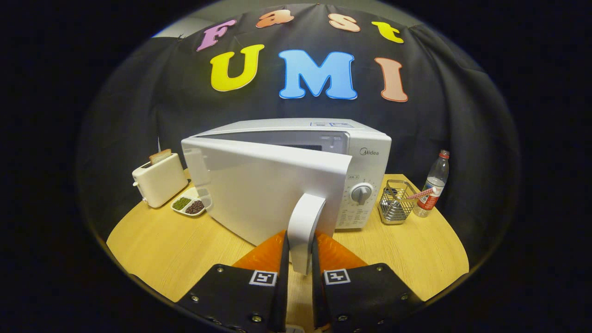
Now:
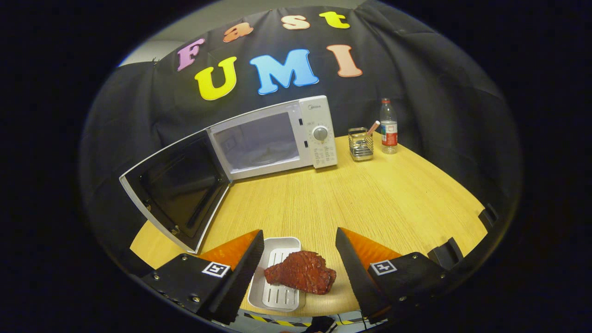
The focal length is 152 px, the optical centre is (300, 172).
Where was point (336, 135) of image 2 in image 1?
hidden
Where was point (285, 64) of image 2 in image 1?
[322, 66]
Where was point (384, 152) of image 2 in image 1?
[415, 215]
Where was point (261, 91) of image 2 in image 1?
[283, 94]
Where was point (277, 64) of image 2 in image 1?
[312, 63]
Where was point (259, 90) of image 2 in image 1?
[281, 92]
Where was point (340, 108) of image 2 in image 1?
hidden
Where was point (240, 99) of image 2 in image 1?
[256, 98]
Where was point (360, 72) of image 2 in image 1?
[405, 98]
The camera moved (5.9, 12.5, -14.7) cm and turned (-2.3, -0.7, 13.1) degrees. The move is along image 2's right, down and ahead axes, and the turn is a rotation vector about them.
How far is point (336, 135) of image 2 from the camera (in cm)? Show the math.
Match in image 1: hidden, so can't triangulate
Depth ~ 80.0 cm
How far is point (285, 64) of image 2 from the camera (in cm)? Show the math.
Match in image 1: (322, 66)
Lens distortion: too large to triangulate
Depth ~ 62.7 cm
